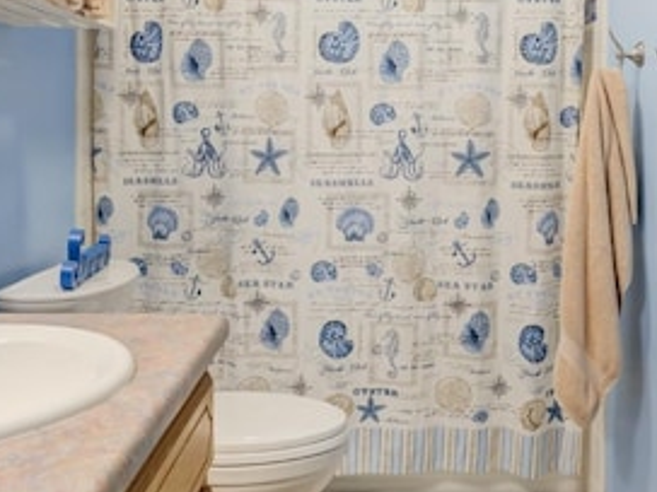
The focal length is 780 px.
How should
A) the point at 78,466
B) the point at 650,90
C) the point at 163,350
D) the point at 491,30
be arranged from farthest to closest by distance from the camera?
the point at 491,30, the point at 650,90, the point at 163,350, the point at 78,466

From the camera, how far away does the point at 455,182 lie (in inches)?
88.0

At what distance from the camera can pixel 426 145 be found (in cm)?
222

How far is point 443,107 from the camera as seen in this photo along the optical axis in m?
2.20

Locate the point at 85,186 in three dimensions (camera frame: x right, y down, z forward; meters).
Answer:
(-0.70, -0.18, 2.27)

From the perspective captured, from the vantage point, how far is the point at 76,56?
2168mm

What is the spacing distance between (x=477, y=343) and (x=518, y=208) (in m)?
0.42

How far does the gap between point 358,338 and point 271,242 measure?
15.0 inches

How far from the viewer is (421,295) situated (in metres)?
2.31

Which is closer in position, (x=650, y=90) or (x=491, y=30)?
(x=650, y=90)

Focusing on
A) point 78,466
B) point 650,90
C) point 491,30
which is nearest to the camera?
point 78,466

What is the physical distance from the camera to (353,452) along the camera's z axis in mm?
2410

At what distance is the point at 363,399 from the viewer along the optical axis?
238 cm

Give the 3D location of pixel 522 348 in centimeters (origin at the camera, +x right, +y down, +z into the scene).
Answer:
(56, 29, 230)

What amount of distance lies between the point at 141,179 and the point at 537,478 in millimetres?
1461

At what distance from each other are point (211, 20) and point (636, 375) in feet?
4.83

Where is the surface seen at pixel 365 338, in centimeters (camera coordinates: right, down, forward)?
(11, 26, 234)

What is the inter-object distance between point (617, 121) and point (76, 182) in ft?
4.76

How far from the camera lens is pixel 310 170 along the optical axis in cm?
226

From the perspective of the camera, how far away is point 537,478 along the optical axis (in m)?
2.41

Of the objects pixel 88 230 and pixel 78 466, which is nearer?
pixel 78 466

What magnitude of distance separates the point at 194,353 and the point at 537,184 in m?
1.41

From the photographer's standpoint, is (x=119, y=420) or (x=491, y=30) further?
(x=491, y=30)
